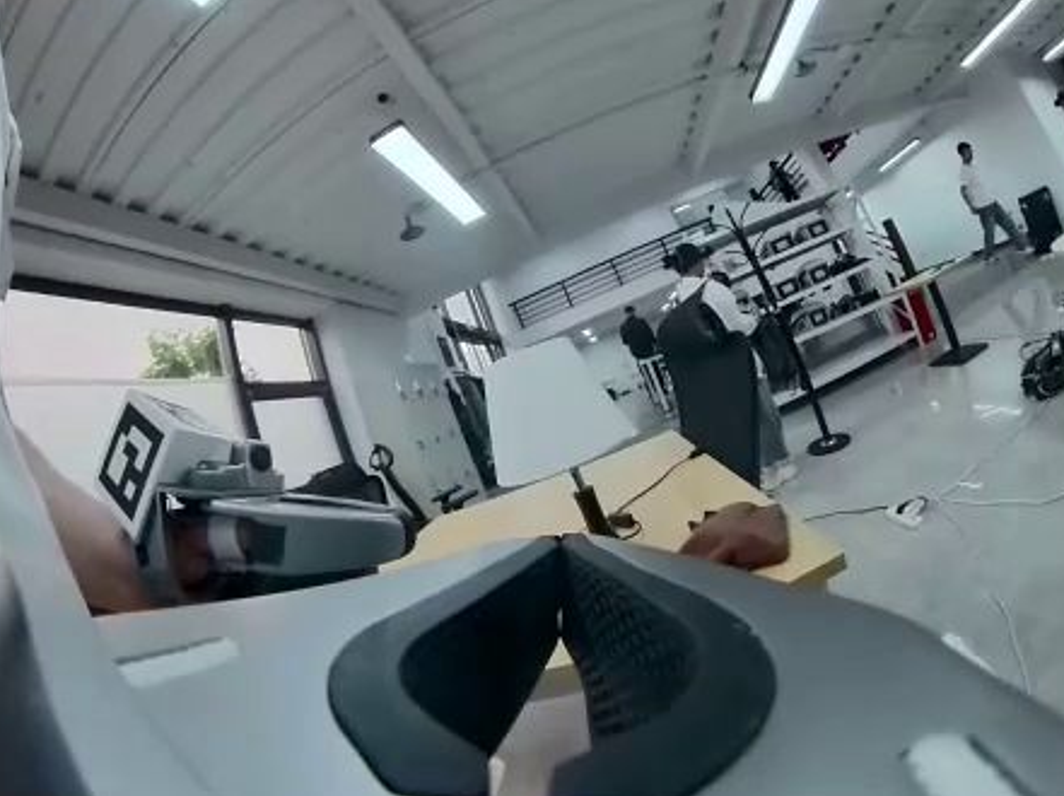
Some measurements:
Input: Give your best guess for how wide the shade is.
Output: 163 millimeters
Input: Could you estimate how far the shade is from the camera?
Output: 460 millimeters
